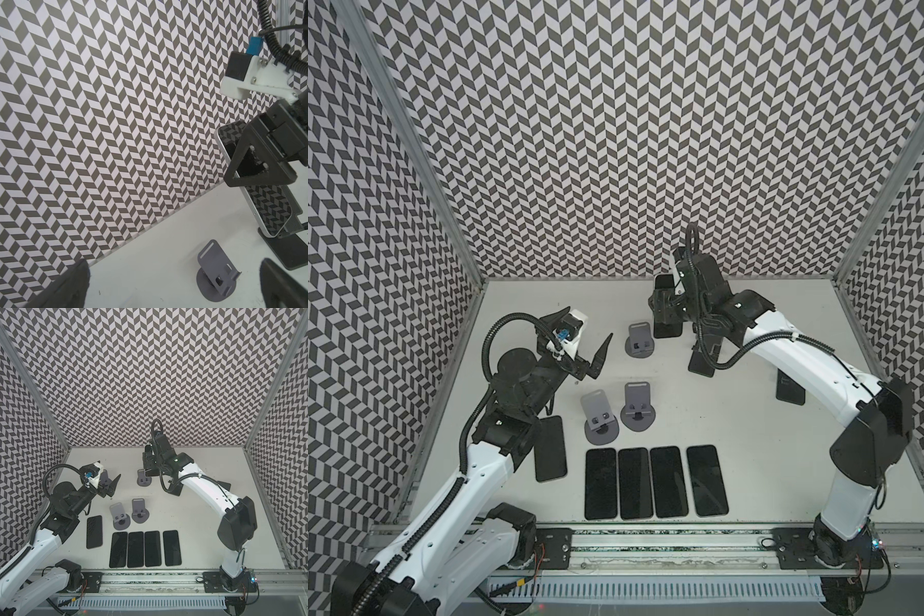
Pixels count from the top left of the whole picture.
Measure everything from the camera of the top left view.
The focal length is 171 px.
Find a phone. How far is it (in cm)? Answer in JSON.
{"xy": [268, 205], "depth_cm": 22.4}
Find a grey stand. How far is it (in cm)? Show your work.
Pixel: (216, 272)
Opposite edges: (198, 253), (230, 295)
Span in pixels = √((230 − 198)² + (295 − 253)²) = 53 px
Physical span ≈ 10.6 cm
Depth = focal length × physical span / span in pixels = 171 × 10.6 / 53 = 34.2 cm
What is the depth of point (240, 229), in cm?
46.5
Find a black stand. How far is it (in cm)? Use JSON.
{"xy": [289, 253], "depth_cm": 37.1}
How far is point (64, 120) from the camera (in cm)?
41.5
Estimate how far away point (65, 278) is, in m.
0.077
